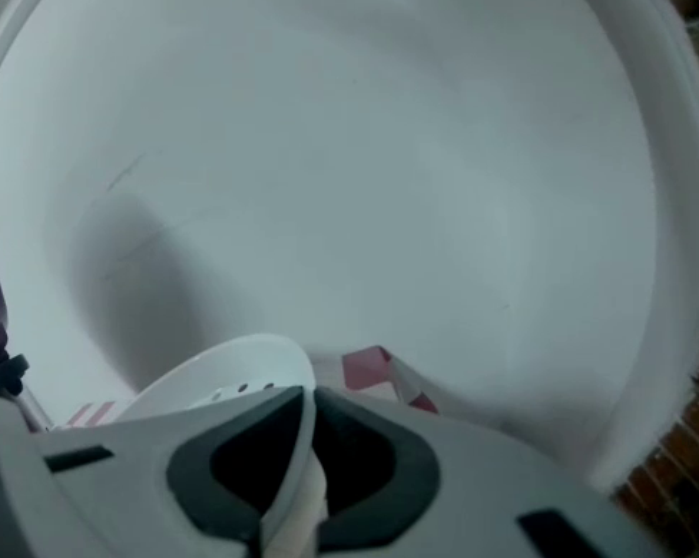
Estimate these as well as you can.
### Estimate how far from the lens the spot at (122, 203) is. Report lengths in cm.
16.9

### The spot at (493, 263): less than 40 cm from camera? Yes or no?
yes

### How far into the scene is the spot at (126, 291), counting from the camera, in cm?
19.8

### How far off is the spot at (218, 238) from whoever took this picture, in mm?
192

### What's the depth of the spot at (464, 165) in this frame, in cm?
18.6

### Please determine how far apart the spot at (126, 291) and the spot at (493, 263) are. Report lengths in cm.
44.8

